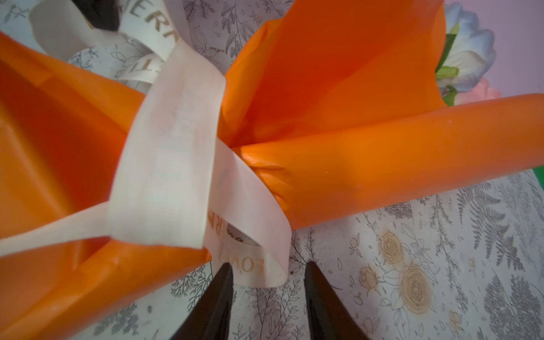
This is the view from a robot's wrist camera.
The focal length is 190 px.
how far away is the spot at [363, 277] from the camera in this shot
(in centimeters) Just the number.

16.8

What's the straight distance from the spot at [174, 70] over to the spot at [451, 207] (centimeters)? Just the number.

31.0

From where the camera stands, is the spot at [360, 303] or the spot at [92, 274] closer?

spot at [92, 274]

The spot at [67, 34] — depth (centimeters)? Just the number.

11.0

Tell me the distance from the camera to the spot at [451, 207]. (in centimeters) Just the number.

22.9

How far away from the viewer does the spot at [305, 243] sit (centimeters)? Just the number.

16.0

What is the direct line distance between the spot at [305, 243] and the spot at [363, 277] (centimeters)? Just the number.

6.1

